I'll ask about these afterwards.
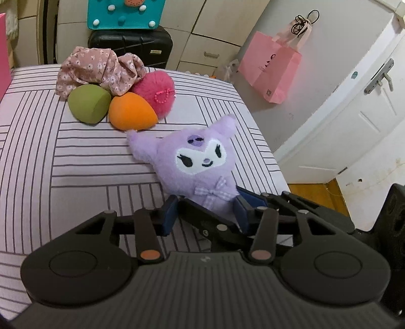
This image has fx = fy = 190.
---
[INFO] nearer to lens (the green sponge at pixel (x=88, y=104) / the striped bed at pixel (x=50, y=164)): the striped bed
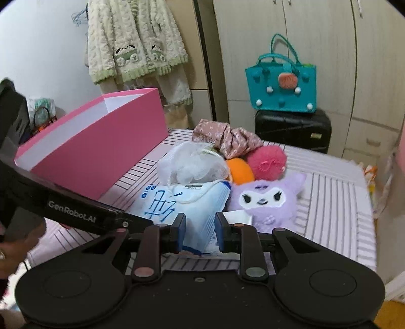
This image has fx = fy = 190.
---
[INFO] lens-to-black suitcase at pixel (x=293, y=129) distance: 68.6cm
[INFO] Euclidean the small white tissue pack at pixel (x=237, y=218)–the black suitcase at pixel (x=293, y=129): 67.1cm
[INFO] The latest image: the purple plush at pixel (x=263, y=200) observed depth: 17.5cm
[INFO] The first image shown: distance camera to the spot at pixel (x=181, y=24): 76.7cm
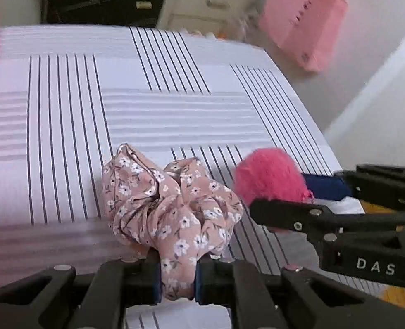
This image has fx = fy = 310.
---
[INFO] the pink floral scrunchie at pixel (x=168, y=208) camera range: 13.2cm
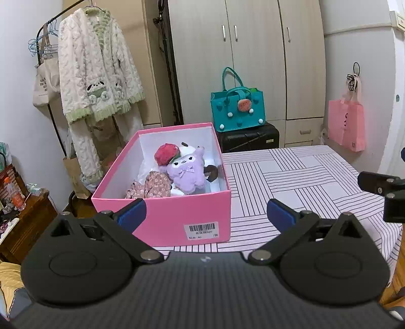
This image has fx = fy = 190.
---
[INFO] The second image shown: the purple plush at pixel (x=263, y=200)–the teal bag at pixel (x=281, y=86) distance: 63.8cm
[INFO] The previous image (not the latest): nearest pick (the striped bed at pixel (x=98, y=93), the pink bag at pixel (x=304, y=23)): the striped bed
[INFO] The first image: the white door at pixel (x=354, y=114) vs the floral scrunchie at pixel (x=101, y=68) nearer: the floral scrunchie
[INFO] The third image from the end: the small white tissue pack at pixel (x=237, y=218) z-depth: 16.0cm
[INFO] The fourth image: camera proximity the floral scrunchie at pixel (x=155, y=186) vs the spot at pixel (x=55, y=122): the floral scrunchie at pixel (x=155, y=186)
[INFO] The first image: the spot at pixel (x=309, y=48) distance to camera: 60.3cm
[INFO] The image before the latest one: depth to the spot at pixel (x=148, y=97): 30.1cm
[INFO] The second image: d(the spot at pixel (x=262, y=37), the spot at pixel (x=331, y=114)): 50.6cm
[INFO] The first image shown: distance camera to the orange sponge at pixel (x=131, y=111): 16.6cm
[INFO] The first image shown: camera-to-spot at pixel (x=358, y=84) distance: 50.7cm
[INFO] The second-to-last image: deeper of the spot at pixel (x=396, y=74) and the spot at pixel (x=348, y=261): the spot at pixel (x=396, y=74)
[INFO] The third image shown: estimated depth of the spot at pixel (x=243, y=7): 117.4cm
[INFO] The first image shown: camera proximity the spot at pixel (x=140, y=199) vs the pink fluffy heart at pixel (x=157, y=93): the spot at pixel (x=140, y=199)
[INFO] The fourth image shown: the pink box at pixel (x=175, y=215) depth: 24.3cm
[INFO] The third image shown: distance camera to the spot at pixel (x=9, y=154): 20.8cm
